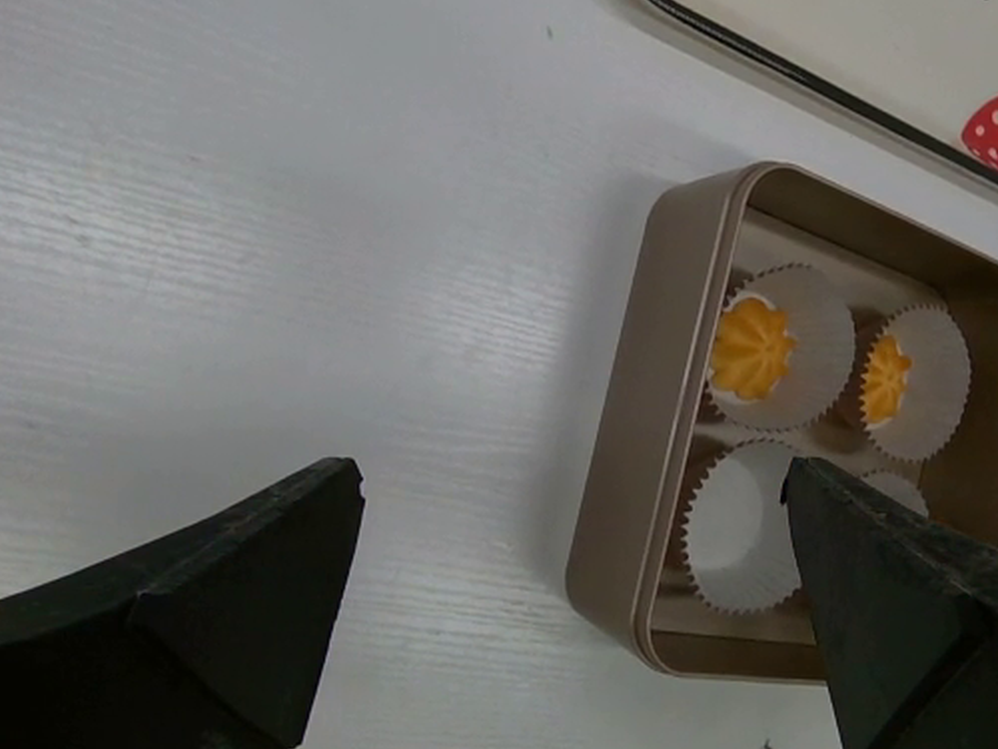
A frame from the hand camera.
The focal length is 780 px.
Gripper needs clearance from the paper cup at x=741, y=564. Right or left? left
are the fingers sitting to the left of the tray at x=993, y=36? True or false? true
I'm trying to figure out the layout here. Is the box at x=727, y=226 on the left or the right of the tray at x=993, y=36 in the photo? left
